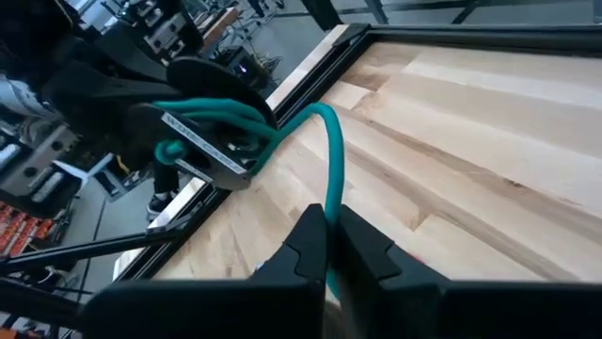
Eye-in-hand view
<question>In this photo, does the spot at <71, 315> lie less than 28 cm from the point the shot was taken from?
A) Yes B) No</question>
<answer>B) No</answer>
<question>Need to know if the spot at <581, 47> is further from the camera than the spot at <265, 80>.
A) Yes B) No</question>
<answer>B) No</answer>
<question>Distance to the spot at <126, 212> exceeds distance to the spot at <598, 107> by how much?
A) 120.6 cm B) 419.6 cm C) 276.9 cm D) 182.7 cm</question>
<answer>C) 276.9 cm</answer>
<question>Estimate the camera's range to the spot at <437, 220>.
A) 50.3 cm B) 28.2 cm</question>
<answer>B) 28.2 cm</answer>
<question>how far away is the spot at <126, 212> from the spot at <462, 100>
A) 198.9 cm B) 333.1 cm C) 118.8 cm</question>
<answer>B) 333.1 cm</answer>
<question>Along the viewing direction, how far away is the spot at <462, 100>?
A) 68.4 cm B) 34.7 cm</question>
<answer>B) 34.7 cm</answer>
